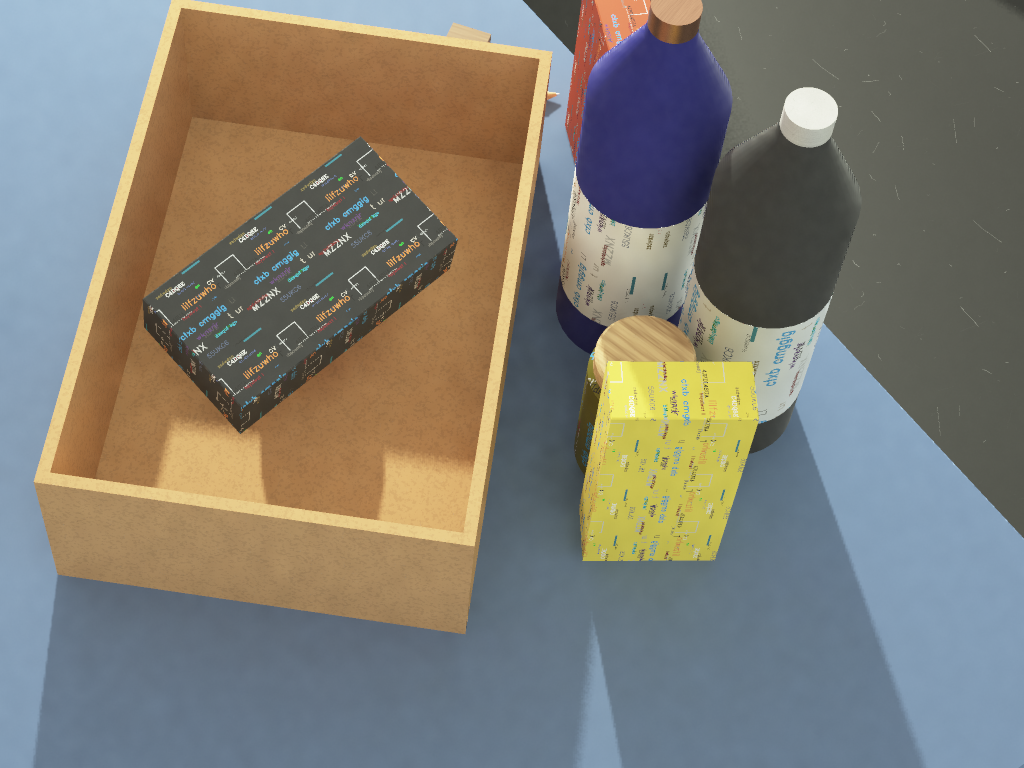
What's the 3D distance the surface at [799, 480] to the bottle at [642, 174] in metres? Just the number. 0.26
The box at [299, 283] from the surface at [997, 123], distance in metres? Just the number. 1.61
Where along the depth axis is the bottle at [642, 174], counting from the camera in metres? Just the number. 1.29
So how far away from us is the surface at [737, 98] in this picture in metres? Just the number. 2.72
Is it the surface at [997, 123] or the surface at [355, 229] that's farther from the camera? surface at [997, 123]
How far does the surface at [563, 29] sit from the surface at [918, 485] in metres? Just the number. 1.45
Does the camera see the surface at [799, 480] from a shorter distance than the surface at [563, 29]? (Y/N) Y.
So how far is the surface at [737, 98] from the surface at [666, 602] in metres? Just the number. 1.45
